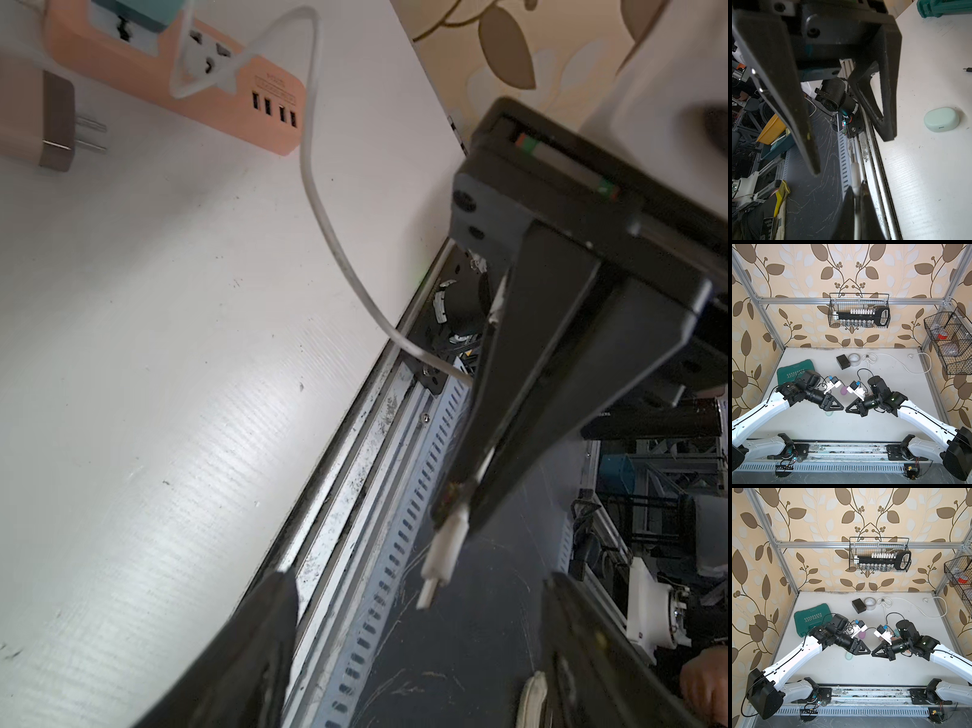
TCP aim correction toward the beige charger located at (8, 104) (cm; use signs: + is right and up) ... (-20, +10)
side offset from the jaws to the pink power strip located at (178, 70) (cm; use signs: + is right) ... -15
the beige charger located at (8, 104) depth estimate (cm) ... 20
